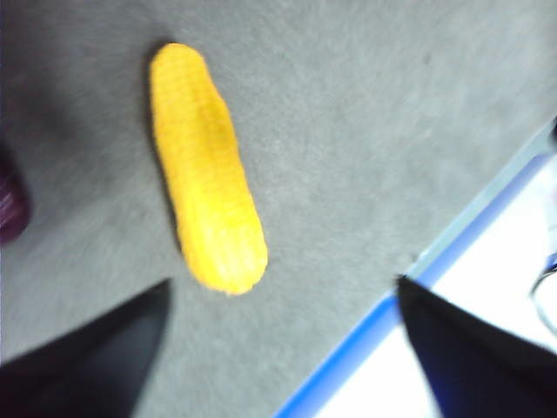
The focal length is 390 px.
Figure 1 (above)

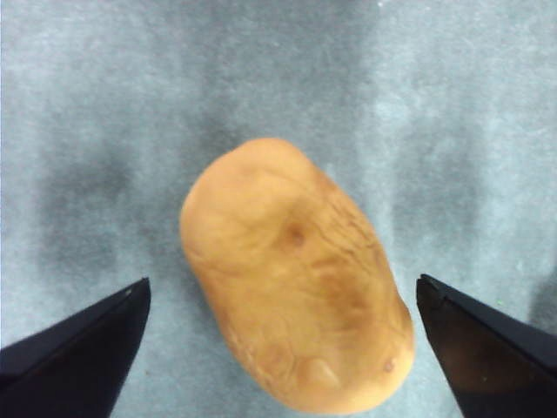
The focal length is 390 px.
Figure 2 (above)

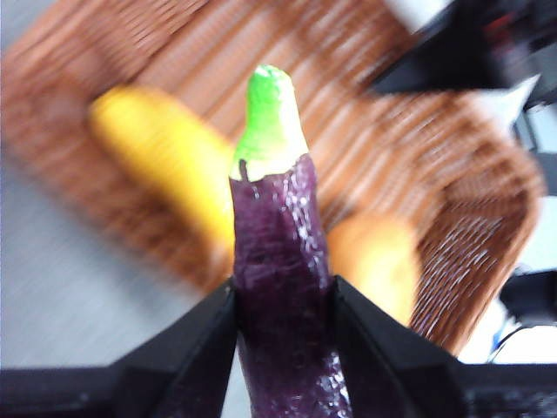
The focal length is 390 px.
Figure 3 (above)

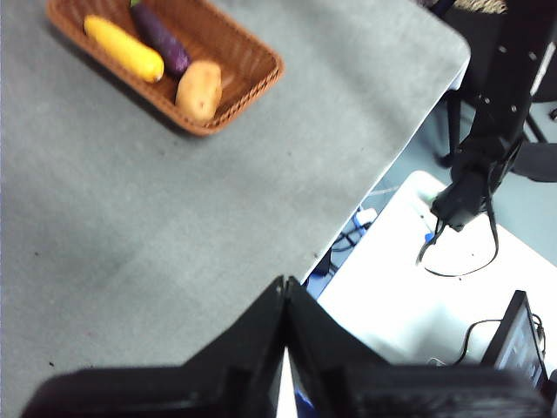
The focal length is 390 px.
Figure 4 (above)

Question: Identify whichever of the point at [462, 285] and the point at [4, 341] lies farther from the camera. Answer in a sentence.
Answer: Between the point at [462, 285] and the point at [4, 341], the greater distance from the camera belongs to the point at [462, 285].

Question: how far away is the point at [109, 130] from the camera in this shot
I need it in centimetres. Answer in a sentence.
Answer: The point at [109, 130] is at a depth of 53.6 cm.

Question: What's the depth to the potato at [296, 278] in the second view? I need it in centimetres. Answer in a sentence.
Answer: In camera coordinates, the potato at [296, 278] in the second view has a depth of 11.1 cm.

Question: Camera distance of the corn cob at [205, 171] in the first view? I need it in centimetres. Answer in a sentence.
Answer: The distance from the camera to the corn cob at [205, 171] in the first view comes out to 20.2 cm.

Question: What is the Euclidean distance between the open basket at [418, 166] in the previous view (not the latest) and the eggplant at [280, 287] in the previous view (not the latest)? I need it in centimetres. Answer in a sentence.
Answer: The distance separating the open basket at [418, 166] in the previous view (not the latest) and the eggplant at [280, 287] in the previous view (not the latest) is roughly 27.0 cm.

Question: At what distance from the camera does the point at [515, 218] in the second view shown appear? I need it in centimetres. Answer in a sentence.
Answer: The camera sees the point at [515, 218] in the second view shown at a depth of 17.7 cm.

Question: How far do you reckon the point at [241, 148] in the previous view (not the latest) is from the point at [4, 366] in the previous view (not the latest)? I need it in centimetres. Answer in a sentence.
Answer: The 3D distance between the point at [241, 148] in the previous view (not the latest) and the point at [4, 366] in the previous view (not the latest) comes to 26.0 cm.

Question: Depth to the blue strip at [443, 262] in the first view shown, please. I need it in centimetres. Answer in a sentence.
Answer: The blue strip at [443, 262] in the first view shown is at a depth of 33.6 cm.

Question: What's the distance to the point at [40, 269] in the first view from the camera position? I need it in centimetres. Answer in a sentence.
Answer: Seen from the camera, the point at [40, 269] in the first view lies at a depth of 19.7 cm.

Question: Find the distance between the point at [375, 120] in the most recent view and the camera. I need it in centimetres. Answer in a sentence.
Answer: The image puts the point at [375, 120] in the most recent view at a depth of 67.3 cm.

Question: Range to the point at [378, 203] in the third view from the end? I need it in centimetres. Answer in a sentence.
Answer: The camera sees the point at [378, 203] in the third view from the end at a depth of 17.0 cm.

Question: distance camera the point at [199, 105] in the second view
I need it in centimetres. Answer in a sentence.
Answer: Relative to the camera, the point at [199, 105] in the second view sits at a depth of 16.1 cm.

